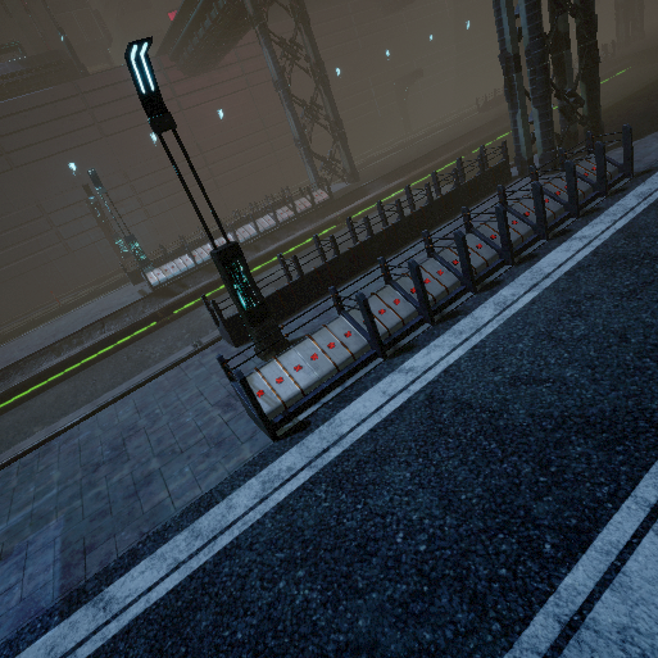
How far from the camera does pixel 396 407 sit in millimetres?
5937

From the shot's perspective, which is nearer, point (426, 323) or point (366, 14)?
point (426, 323)

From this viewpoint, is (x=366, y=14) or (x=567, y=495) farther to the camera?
(x=366, y=14)

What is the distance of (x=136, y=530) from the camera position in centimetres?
564

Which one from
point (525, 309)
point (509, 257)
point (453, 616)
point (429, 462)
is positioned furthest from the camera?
point (509, 257)

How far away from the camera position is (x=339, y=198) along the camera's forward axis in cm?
2305

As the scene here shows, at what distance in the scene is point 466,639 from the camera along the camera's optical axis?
325 cm

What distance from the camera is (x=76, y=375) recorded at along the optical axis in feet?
52.4

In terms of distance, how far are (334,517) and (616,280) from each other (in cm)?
586

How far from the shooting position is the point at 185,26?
1030 inches

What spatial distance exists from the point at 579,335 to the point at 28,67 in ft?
115

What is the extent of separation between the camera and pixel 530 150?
1319cm

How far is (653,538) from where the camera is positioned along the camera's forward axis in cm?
340

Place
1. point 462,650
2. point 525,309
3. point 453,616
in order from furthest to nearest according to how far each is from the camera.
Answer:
1. point 525,309
2. point 453,616
3. point 462,650

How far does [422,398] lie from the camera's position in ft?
19.4

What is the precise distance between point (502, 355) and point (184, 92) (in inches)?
1320

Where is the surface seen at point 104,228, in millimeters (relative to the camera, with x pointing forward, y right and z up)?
(29432, -16141, 7188)

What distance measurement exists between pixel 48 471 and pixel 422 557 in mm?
7527

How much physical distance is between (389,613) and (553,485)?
201cm

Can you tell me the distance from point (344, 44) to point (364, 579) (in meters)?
43.1

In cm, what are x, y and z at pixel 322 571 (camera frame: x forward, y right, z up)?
(416, -7, -246)

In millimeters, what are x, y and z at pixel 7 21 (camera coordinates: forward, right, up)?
(33069, -26016, 24864)

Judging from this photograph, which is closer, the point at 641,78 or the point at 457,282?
the point at 457,282
